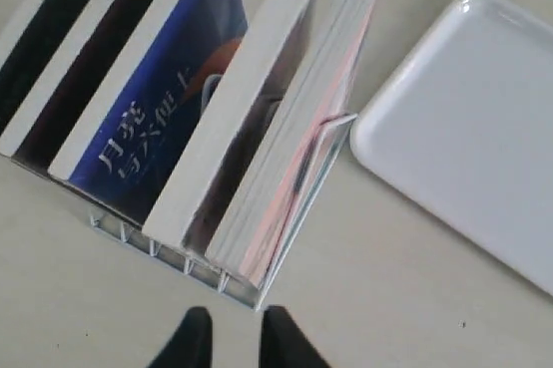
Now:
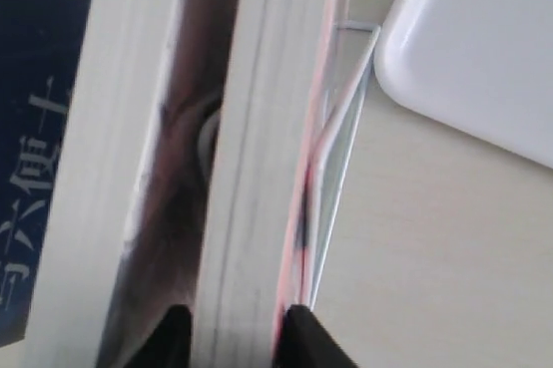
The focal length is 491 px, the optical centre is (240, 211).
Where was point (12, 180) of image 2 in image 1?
[155, 111]
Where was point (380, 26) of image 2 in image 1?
[357, 113]
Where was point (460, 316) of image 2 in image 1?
[373, 318]
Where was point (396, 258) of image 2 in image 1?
[338, 269]
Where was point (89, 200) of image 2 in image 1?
[230, 112]
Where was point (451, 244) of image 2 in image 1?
[377, 267]
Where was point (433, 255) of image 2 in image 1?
[363, 272]
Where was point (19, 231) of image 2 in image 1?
[145, 142]
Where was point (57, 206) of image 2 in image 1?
[214, 111]
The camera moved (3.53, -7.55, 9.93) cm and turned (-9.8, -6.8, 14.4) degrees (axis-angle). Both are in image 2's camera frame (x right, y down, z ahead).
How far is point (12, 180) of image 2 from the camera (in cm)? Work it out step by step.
In image 1: (155, 111)
Lens distortion: small
With the camera's turn undone = (155, 111) rotated by (9.8, 6.8, -14.4) degrees = (178, 41)
Shift in x = 178 - 12 = 166 px
Pixels from centre = 178 - 240 = -62 px
Depth = (focal length * move right - pixels from centre * move ahead) / shift = (491 * 3.53 - (-62) * 9.93) / 166 = (1733.23 - (-615.66)) / 166 = 2348.89 / 166 = 14.1 cm
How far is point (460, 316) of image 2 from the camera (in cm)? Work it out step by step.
In image 1: (373, 318)
Lens distortion: small
With the camera's turn undone = (373, 318) rotated by (9.8, 6.8, -14.4) degrees = (447, 191)
Shift in y = 191 - 316 = -125 px
Pixels from centre = 191 - 211 = -20 px
Depth = (focal length * move down - pixels from centre * move ahead) / shift = (491 * (-7.55) - (-20) * 9.93) / (-125) = (-3707.05 - (-198.6)) / (-125) = -3508.45 / (-125) = 28.1 cm
